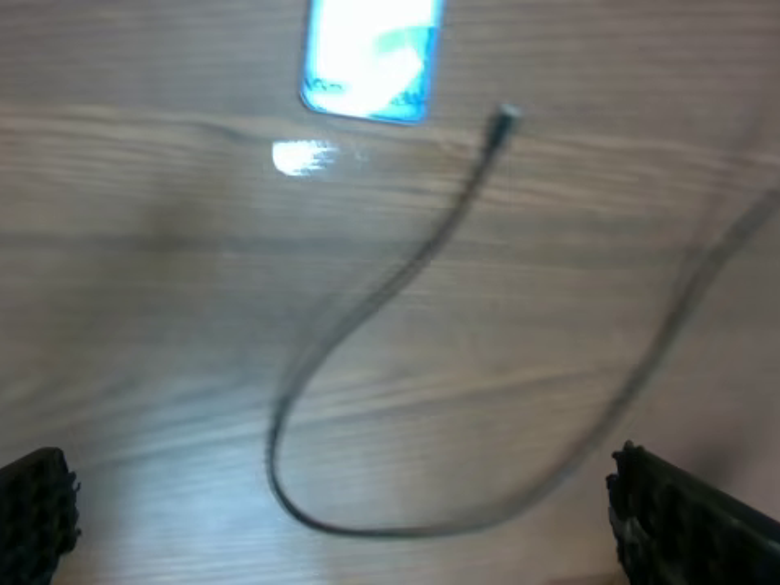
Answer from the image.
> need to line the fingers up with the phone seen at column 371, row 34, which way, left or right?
right
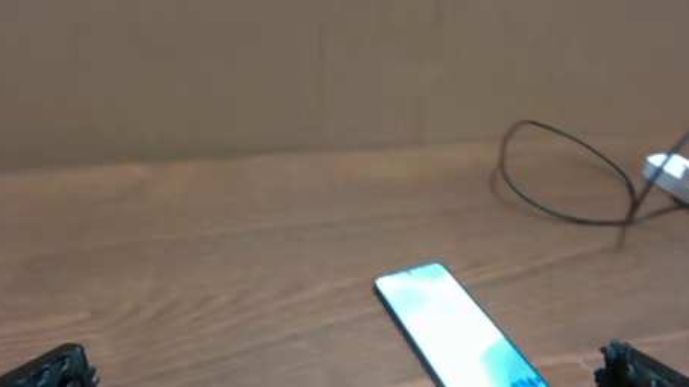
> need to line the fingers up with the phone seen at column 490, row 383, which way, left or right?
right
